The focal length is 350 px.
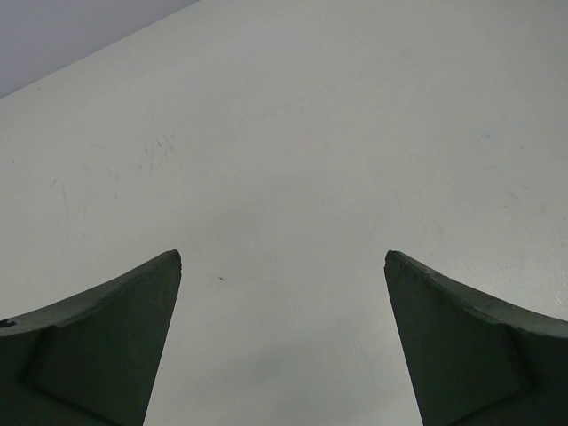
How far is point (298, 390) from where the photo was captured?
31.5 cm

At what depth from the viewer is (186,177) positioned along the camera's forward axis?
42.4cm

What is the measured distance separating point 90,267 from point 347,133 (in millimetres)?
340

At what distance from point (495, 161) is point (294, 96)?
236 millimetres

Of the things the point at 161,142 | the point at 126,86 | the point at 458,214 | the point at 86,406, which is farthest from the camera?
the point at 126,86

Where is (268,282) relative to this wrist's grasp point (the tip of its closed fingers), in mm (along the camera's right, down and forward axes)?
(-16, 48, 206)

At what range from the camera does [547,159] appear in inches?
13.21

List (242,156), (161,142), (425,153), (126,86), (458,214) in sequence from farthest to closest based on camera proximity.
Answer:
(126,86) > (161,142) > (242,156) > (425,153) > (458,214)

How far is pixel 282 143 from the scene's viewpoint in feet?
1.342

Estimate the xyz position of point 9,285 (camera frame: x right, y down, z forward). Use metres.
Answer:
(-0.343, 0.083, 0.427)

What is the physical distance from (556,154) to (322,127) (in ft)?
0.771

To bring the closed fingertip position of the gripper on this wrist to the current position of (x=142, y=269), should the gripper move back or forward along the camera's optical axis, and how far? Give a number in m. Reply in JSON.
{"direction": "back", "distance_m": 0.032}

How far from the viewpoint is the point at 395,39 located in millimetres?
424

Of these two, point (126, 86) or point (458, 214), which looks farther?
point (126, 86)

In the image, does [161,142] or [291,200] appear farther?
[161,142]

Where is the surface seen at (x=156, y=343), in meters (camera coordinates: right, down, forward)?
(-0.045, 0.044, 0.122)

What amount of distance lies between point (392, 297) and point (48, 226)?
46.5cm

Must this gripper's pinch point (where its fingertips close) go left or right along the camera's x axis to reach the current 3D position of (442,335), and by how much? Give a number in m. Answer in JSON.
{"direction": "right", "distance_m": 0.045}

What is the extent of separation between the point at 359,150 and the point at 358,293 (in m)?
0.156

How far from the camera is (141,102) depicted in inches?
19.07

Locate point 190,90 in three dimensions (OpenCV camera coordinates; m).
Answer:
(-0.130, -0.174, 0.471)

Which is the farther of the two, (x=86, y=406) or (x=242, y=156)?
(x=242, y=156)

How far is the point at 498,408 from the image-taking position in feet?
0.239

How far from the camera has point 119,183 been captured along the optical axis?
0.444 m

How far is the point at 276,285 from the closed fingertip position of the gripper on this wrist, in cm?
21.0

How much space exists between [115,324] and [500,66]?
0.448 meters

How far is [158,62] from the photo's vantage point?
505mm
